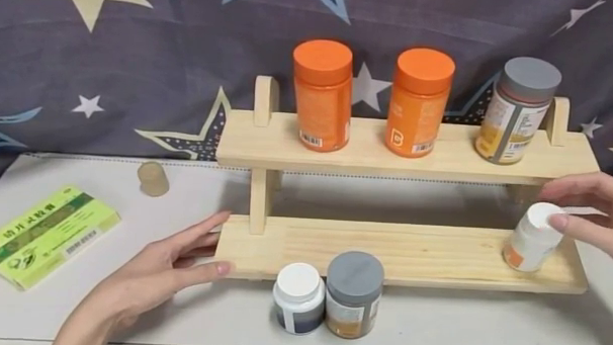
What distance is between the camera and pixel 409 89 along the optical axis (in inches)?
17.05

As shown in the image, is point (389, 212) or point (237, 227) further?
point (389, 212)

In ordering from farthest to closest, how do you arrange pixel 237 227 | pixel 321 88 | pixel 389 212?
1. pixel 389 212
2. pixel 237 227
3. pixel 321 88

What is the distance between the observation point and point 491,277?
48.7 centimetres

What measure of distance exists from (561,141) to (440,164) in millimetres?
136

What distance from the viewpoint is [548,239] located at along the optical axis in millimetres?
435

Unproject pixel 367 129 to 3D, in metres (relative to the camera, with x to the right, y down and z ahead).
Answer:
(0.065, -0.050, 0.517)

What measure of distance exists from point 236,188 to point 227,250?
140 mm

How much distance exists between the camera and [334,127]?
0.475 metres

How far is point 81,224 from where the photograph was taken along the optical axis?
585 millimetres

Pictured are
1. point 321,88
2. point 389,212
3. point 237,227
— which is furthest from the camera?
point 389,212

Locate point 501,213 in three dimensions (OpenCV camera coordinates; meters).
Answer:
(0.253, 0.058, 0.608)

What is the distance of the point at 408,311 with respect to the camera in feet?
1.682

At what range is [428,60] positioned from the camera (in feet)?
1.417

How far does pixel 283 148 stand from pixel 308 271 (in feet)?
0.464

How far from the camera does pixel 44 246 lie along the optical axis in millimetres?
562

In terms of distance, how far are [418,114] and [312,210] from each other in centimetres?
24.6

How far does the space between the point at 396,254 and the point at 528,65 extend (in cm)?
24.2

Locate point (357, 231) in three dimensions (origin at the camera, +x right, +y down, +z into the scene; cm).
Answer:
(5.6, 7.1, 53.0)

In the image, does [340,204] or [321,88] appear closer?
[321,88]

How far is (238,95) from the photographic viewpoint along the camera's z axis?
603 mm

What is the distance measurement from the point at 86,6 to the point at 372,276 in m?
0.405
